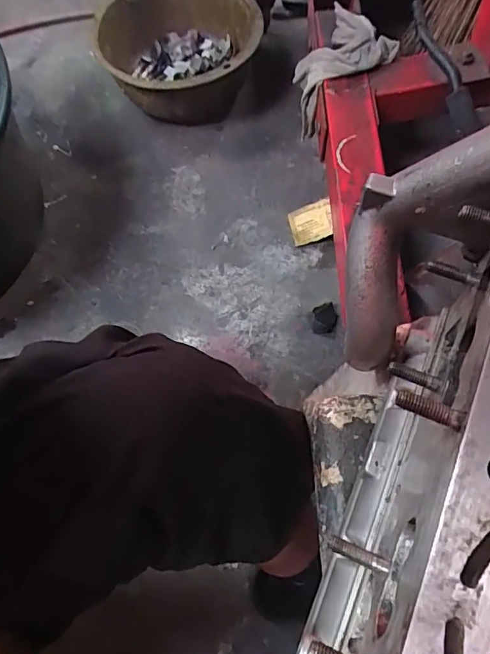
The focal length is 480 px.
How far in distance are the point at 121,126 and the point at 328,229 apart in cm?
52.1

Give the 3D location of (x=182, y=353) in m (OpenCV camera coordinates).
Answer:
(-0.039, 0.016, 0.298)

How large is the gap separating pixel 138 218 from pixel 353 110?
17.00 inches

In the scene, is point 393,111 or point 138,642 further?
point 393,111

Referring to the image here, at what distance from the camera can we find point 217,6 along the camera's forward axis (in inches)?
40.02

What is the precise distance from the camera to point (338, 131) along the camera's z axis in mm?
704

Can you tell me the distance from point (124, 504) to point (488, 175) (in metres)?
0.253

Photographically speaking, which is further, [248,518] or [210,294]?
[210,294]

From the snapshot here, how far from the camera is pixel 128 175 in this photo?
0.964m

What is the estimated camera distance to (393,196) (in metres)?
0.262

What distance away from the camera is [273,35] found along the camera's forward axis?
121.3cm

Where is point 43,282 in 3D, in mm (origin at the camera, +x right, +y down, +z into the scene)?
(-357, -78, 842)

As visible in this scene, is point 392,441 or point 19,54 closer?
point 392,441

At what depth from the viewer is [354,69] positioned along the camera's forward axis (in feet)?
2.517

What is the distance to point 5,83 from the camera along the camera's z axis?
661mm

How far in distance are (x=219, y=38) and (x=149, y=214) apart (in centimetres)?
44.9

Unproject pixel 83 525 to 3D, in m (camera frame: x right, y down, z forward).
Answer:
(-0.093, 0.114, 0.273)

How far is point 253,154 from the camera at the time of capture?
962mm

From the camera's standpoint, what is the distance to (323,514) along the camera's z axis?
305 millimetres

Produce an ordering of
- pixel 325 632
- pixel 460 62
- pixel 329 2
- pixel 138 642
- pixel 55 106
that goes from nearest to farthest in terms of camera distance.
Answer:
1. pixel 325 632
2. pixel 138 642
3. pixel 460 62
4. pixel 329 2
5. pixel 55 106

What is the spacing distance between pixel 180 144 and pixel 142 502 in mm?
848

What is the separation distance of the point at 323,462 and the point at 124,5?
1.107 metres

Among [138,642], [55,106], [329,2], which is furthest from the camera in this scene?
[55,106]
